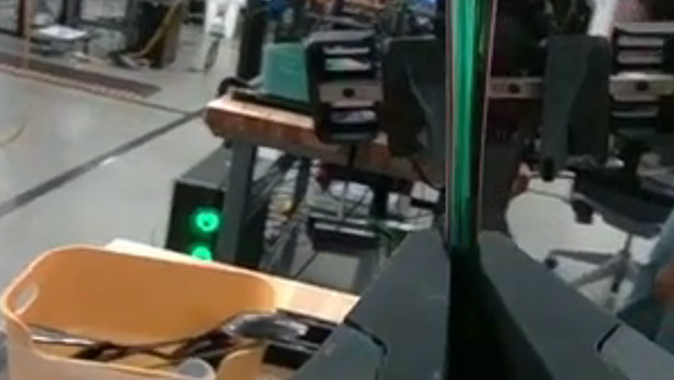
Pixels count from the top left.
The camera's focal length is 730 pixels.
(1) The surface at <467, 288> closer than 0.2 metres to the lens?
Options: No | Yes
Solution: Yes
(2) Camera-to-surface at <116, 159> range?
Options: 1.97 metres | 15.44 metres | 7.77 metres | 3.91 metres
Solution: 3.91 metres
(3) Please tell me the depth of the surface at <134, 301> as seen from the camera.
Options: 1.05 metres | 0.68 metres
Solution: 0.68 metres
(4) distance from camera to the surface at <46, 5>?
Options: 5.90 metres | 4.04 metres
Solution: 5.90 metres
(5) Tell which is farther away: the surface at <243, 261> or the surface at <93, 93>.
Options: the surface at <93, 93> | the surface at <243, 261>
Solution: the surface at <93, 93>
